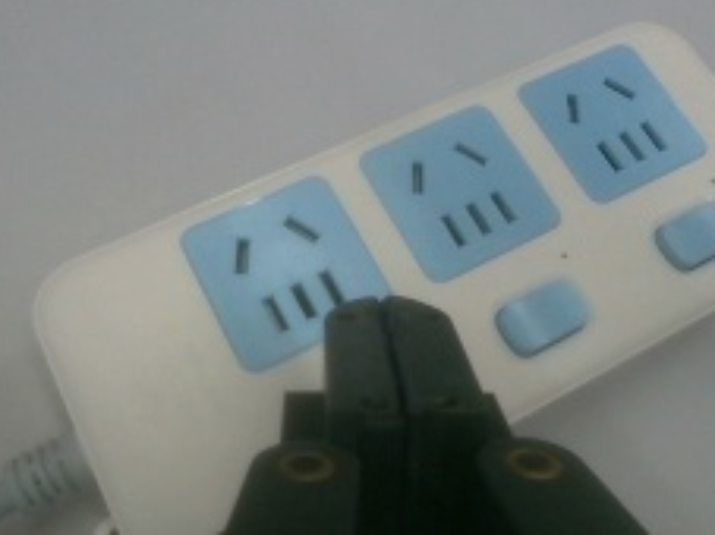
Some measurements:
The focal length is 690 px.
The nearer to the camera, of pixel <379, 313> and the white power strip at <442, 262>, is pixel <379, 313>.
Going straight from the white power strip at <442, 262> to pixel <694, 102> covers 7.6 cm.
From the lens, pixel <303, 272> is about 14.0 cm away.
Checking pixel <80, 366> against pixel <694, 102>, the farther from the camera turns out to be pixel <694, 102>.
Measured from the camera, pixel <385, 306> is 11.2 cm away.
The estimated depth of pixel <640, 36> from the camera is 17.5 cm.
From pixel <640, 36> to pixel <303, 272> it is 10.5 cm.
